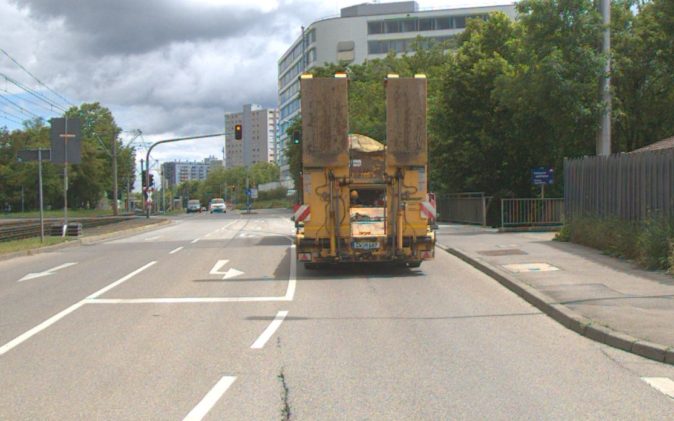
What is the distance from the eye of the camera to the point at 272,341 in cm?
1027

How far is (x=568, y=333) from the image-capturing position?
10.5 metres

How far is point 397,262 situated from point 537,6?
1786cm

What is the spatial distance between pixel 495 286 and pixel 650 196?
4.05 metres

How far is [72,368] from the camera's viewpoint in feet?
28.9

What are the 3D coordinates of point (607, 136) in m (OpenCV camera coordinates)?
(9.30, -2.42, 33.04)

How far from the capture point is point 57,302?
14.3 meters

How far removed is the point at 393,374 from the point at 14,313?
6.49 metres

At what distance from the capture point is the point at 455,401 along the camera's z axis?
722cm

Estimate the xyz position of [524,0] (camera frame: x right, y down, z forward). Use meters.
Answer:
(6.69, -7.17, 34.51)

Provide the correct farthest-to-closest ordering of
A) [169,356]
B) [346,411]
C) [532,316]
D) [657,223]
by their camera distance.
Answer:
[657,223] → [532,316] → [169,356] → [346,411]

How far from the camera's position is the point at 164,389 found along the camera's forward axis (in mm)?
7766

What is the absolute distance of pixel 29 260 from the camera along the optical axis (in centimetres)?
2422

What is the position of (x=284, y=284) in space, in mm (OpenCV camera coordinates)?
(-887, 1203, 16652)

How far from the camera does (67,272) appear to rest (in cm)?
1990

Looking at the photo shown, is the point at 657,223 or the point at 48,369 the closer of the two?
the point at 48,369

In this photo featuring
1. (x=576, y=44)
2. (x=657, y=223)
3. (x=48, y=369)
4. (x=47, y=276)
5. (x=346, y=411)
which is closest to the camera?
(x=346, y=411)

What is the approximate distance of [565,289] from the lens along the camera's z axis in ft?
44.0

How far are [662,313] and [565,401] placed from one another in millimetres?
4202

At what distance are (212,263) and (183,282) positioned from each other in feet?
15.6

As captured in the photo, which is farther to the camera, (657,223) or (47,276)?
(47,276)

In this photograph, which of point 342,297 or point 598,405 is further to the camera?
point 342,297

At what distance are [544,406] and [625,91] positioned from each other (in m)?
30.9
